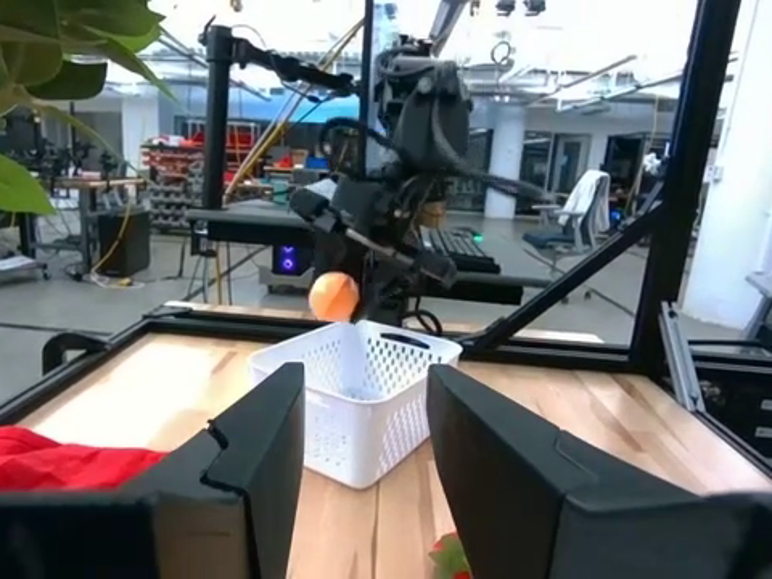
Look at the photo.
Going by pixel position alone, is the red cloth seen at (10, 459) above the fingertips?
no
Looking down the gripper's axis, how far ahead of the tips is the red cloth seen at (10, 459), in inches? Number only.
8.1
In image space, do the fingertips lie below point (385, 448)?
no
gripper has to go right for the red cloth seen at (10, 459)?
no
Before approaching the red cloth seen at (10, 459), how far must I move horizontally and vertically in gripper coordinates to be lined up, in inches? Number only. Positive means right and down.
[-9.1, 7.1]
